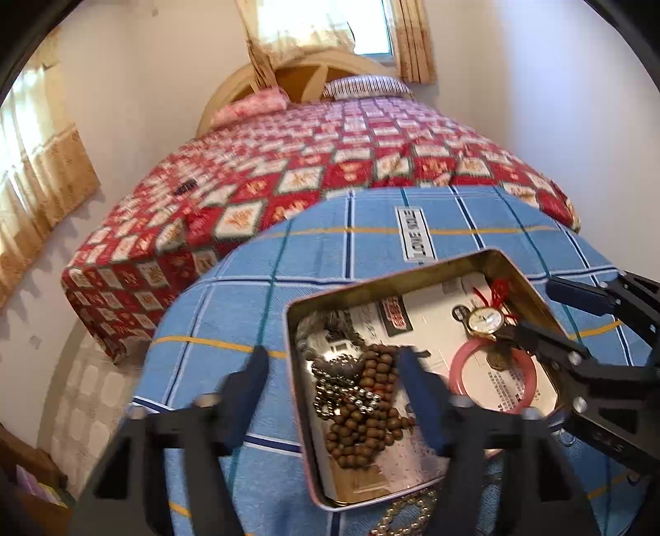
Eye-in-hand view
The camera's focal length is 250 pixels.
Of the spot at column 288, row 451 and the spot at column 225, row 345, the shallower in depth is the spot at column 288, row 451.
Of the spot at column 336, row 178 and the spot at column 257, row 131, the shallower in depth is the spot at column 336, row 178.
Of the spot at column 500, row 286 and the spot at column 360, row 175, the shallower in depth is the spot at column 500, row 286.
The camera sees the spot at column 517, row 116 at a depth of 116.1cm.
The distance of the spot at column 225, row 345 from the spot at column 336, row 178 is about 34.8cm.
